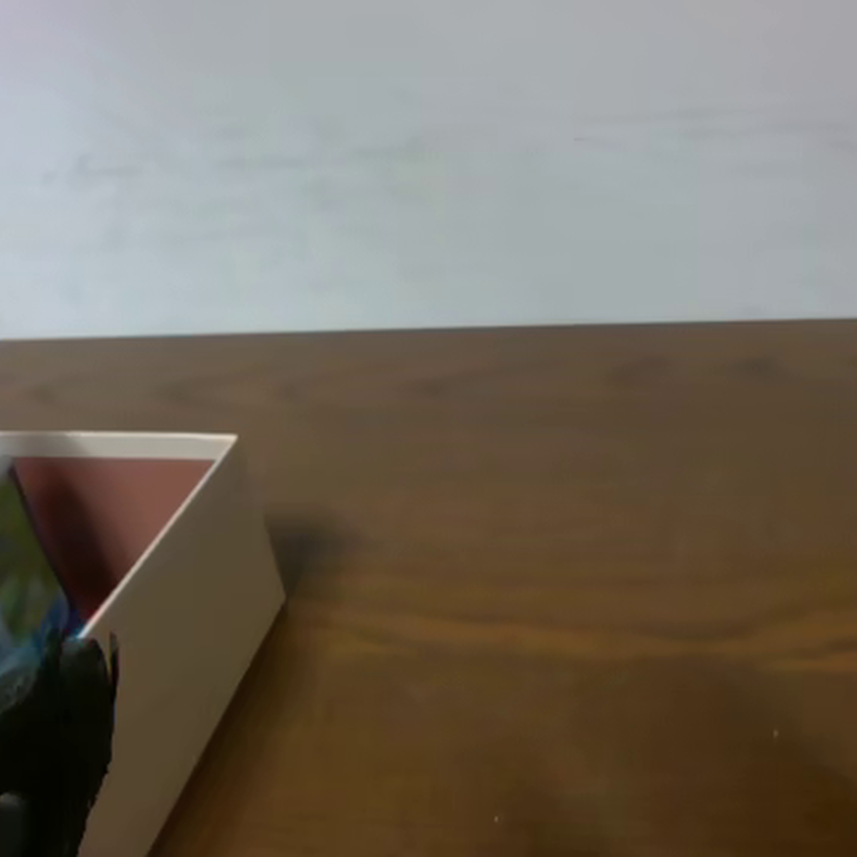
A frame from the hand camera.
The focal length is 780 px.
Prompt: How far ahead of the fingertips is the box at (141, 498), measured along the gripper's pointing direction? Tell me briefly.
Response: 22.2 cm along the approach axis.

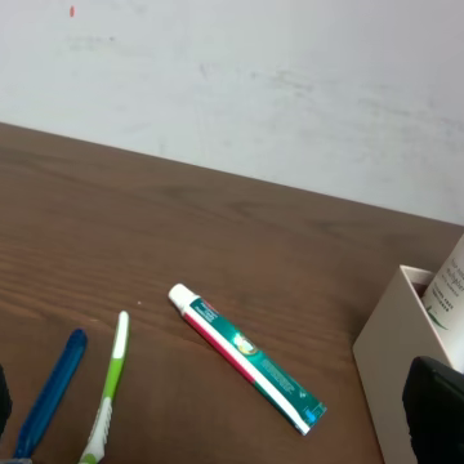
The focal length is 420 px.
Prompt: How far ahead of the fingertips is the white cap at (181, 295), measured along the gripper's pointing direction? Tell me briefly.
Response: 21.4 cm along the approach axis.

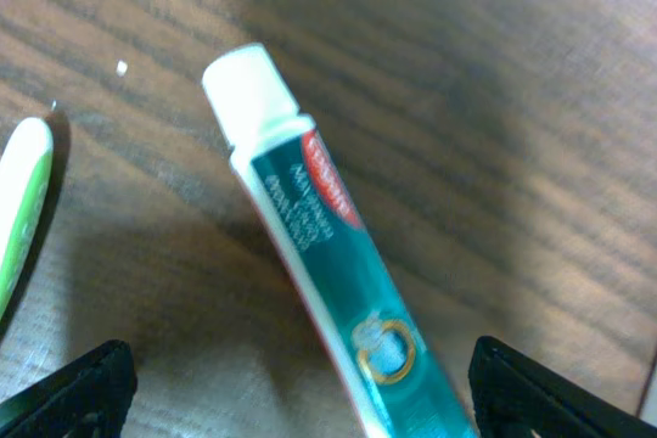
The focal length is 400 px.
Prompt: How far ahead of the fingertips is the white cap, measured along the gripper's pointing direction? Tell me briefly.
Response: 2.1 cm along the approach axis.

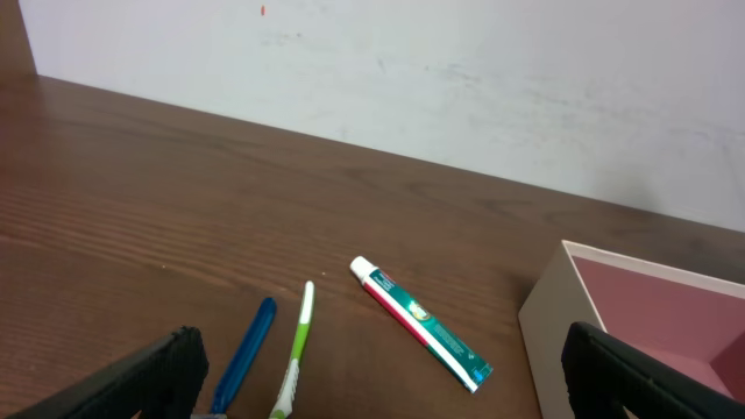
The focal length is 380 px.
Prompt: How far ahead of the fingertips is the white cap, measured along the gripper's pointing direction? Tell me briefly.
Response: 21.4 cm along the approach axis.

